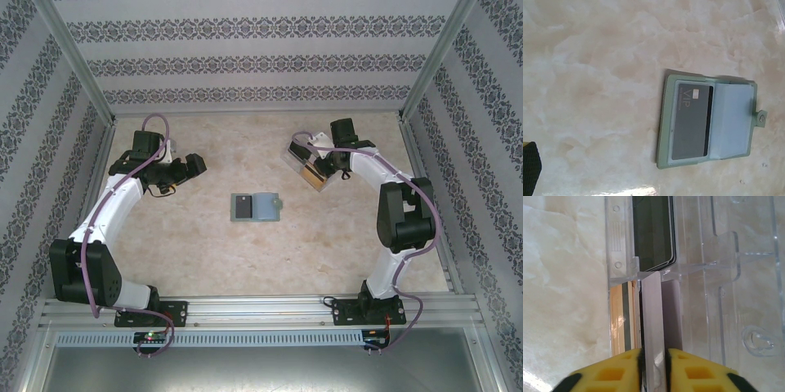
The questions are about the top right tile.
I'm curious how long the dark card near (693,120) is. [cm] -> Approximately 8.6 centimetres
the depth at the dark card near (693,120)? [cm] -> Approximately 30.1 centimetres
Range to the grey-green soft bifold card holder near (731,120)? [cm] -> Approximately 33.3 centimetres
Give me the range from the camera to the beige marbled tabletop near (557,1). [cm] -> Approximately 22.6 centimetres
